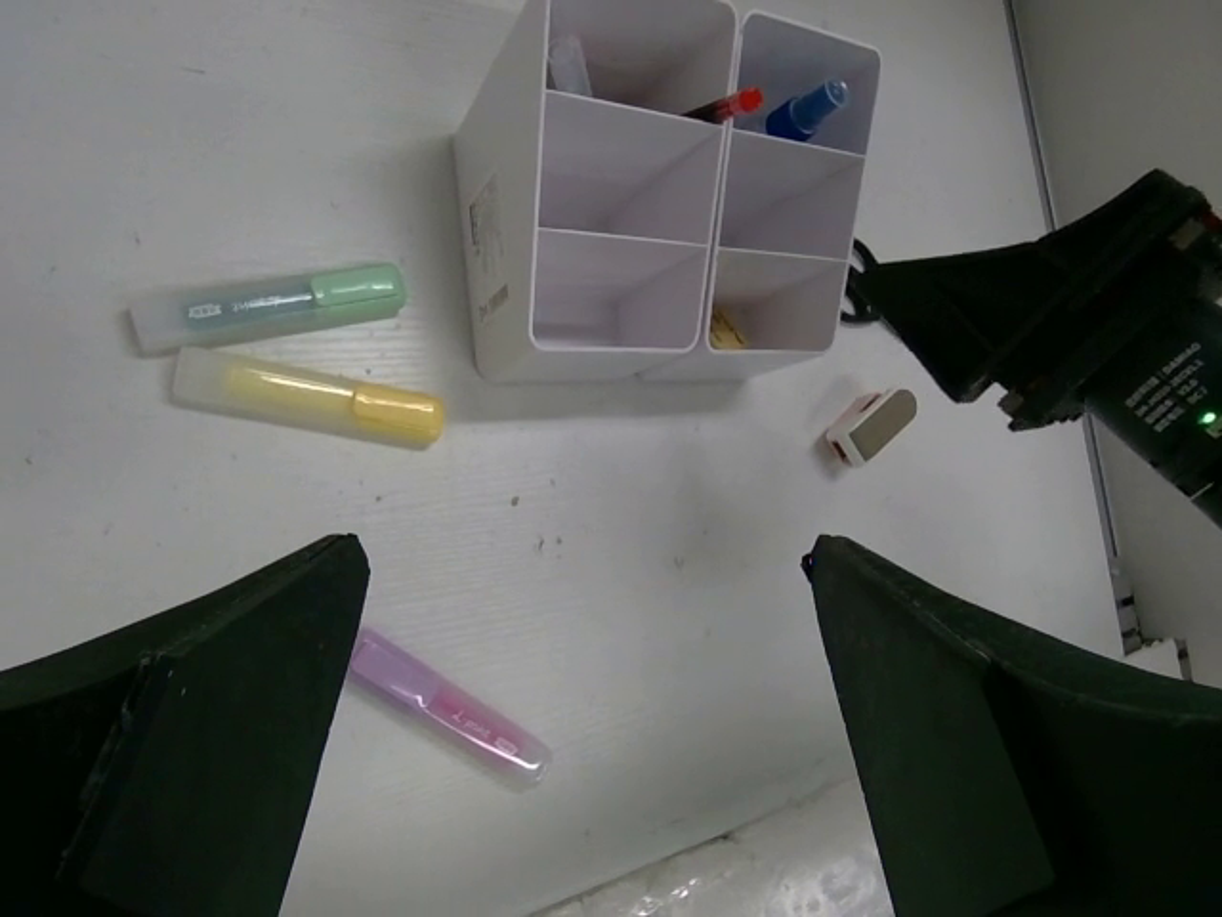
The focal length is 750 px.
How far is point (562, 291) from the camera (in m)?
0.40
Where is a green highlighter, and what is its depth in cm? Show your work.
Position in the image: (281, 306)
Opposite edges: (135, 330), (403, 287)
Apparent span = sqrt((403 - 135)^2 + (330 - 287)^2) = 271 px
True span: about 11.5 cm
Distance from the camera = focal length * true span / apparent span = 750 * 11.5 / 271 = 31.8 cm
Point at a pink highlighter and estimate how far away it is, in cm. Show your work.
Position in the image: (379, 663)
Opposite edges: (434, 729), (460, 689)
Apparent span = sqrt((460 - 434)^2 + (729 - 689)^2) = 48 px
True span: about 2.2 cm
Distance from the camera = focal length * true span / apparent span = 750 * 2.2 / 48 = 34.4 cm
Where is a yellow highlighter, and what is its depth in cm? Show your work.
Position in the image: (226, 383)
Opposite edges: (304, 426), (314, 371)
Apparent span = sqrt((314 - 304)^2 + (426 - 371)^2) = 56 px
True span: about 2.5 cm
Distance from the camera = focal length * true span / apparent span = 750 * 2.5 / 56 = 33.5 cm
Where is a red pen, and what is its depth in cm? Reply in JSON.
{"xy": [749, 100], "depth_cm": 32.5}
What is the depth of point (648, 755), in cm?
41.4
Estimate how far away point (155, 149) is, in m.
0.33
